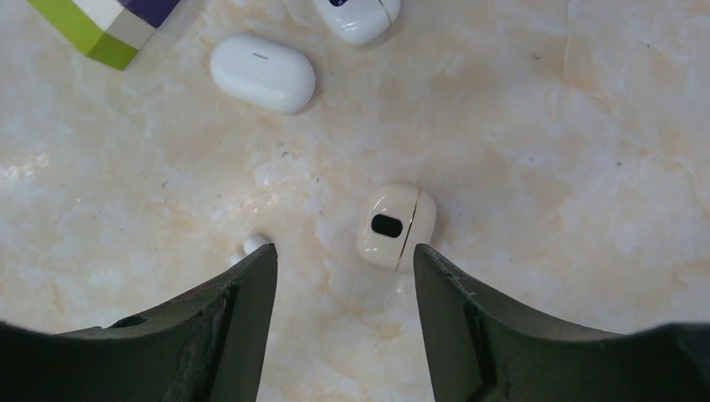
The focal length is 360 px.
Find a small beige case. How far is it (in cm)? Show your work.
Location: (398, 218)
Edges: (384, 267), (407, 185)
Apparent size = √((407 − 384)² + (267 − 185)²) = 85 px
True size ≈ 5.2 cm
Depth = focal length × true size ÷ apparent size = 360 × 5.2 ÷ 85 = 22.0 cm
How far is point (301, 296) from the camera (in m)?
0.249
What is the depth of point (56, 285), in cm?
26.1
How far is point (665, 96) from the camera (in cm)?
22.6
